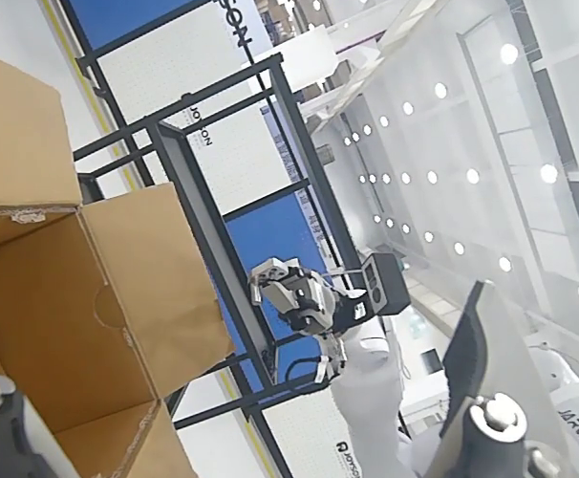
**The spot at 377,196 or the spot at 10,467, which one's closer?**
spot at 10,467

**Give me the range from the camera to the spot at 406,184. I need it in metres. Round it. Number only.**
6.7

**From the camera's point of view, which is nearer: the spot at 134,6 or the spot at 487,23?**
spot at 134,6

**distance camera the spot at 478,254
I need it in metres. Round it. Number only.**
6.4

**Length of the straight line joining the spot at 487,23 and the spot at 10,467 in metres? Round it. Number only.**
5.9

**Work out how far the spot at 12,138 is from the camera's viewpoint. I need it in metres. Round it. Number only.**
0.3

**Not the pixel distance, the real one: how far is the spot at 478,254 from the spot at 134,6 in metres? Round it. Number only.**
5.2

